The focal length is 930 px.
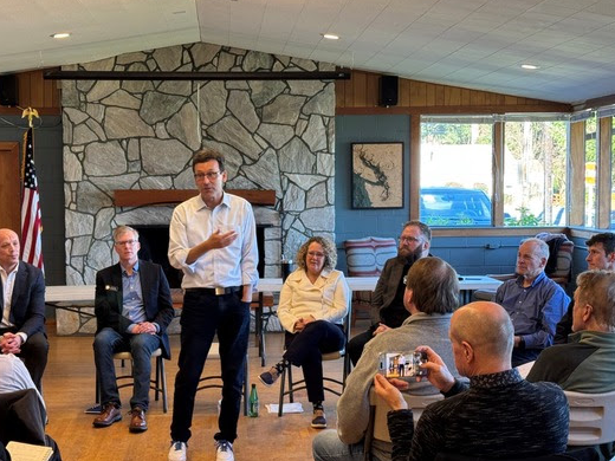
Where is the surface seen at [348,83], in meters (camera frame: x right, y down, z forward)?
(0.43, -1.54, 9.72)

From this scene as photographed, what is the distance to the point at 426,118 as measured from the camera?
989cm

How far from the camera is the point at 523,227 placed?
10.1m

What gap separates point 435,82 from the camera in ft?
31.9

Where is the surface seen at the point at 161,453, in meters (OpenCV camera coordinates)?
(-0.78, 1.18, 4.88)

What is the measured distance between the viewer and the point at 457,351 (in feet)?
8.09

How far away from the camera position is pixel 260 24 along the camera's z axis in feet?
25.7

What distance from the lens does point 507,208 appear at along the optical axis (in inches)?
399

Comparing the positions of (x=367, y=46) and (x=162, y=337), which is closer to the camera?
(x=162, y=337)

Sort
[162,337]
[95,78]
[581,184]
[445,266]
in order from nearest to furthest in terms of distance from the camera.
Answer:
[445,266] < [162,337] < [95,78] < [581,184]

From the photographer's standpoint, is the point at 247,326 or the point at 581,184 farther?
the point at 581,184

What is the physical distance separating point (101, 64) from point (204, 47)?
3.36 ft

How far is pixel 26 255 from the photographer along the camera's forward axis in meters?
8.06

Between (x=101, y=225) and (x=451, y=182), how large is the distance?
3746 millimetres

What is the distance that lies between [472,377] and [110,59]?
733 cm

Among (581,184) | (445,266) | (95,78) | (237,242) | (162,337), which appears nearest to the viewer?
(445,266)

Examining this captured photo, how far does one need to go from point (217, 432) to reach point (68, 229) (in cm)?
434

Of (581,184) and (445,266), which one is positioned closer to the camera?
(445,266)

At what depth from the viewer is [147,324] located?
5.64 m

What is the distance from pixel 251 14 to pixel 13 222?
3.57 metres

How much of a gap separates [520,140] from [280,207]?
2812mm

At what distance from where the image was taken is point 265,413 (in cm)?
573

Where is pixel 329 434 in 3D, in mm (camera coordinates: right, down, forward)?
(80, 747, 3383)
